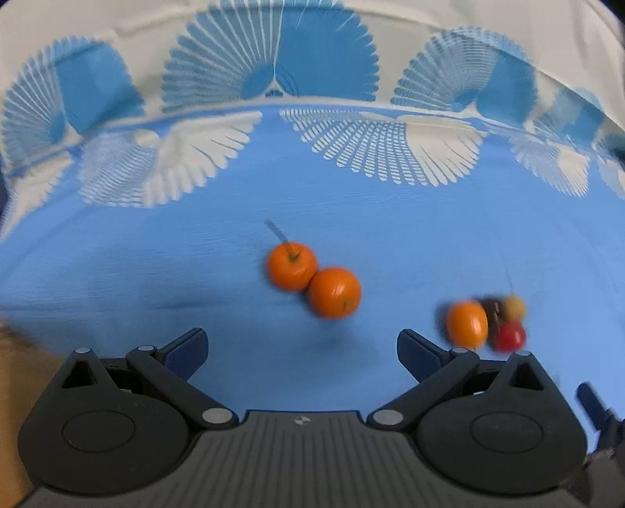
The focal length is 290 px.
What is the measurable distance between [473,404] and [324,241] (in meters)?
0.198

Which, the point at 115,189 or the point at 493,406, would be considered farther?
the point at 115,189

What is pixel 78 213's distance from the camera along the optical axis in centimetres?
26.2

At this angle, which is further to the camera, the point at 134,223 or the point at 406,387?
the point at 134,223

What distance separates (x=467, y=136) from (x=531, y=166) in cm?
11.5

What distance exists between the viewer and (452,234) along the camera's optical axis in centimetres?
25.5

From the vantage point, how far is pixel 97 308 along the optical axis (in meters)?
0.215

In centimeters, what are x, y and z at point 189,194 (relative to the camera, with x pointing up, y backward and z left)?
(6.6, -26.7, 11.4)

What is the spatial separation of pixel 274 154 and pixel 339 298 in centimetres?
17.5

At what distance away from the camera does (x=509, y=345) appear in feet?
0.626

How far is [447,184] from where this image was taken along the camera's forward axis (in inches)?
11.20

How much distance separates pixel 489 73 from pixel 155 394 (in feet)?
1.620

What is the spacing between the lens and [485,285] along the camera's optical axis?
0.231 metres

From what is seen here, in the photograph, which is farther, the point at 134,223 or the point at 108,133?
the point at 108,133

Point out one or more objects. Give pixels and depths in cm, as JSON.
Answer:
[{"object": "blue cloth", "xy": [155, 242], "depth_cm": 24.4}]

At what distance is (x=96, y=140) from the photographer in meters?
0.299

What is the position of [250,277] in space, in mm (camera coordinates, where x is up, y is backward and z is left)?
(-13, -230, 44)

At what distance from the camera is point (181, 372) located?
105mm
